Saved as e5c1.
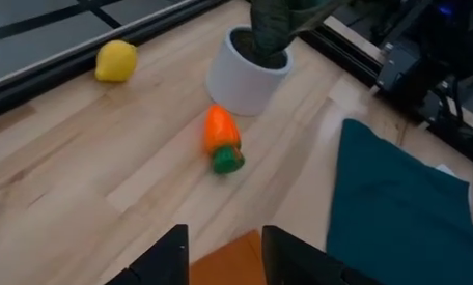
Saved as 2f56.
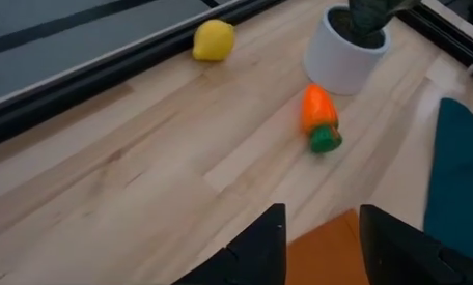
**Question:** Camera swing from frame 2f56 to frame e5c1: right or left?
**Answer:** right

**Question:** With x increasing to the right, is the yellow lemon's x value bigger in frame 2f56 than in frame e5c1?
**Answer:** yes

